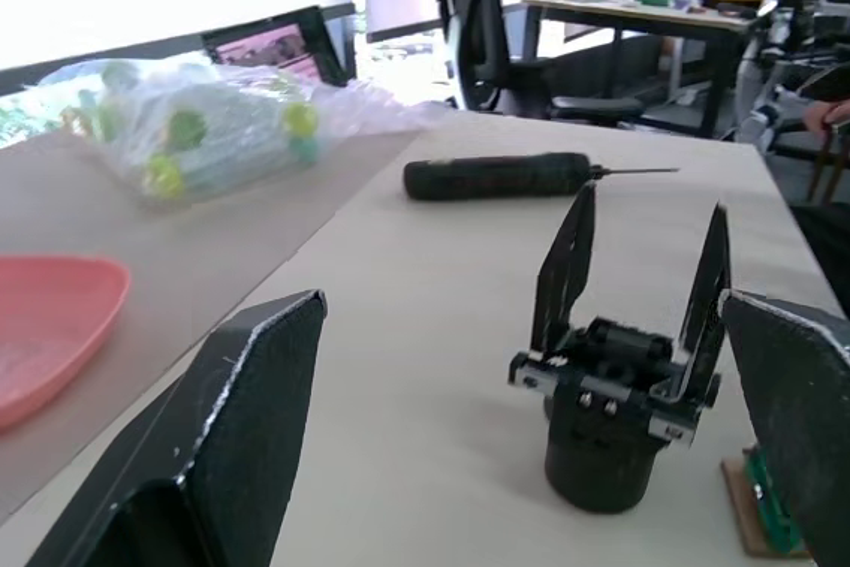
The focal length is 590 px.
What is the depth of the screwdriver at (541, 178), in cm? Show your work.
Actual size ≈ 3.8 cm
Edges: (540, 155), (542, 197)
Size in pixels = sqrt((542 - 540)^2 + (197 - 155)^2) = 42 px
Distance from the camera = focal length * actual size / size in pixels = 590 * 3.8 / 42 = 53.4 cm
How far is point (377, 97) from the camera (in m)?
0.712
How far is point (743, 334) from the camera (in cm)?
9.7
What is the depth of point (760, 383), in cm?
8.9
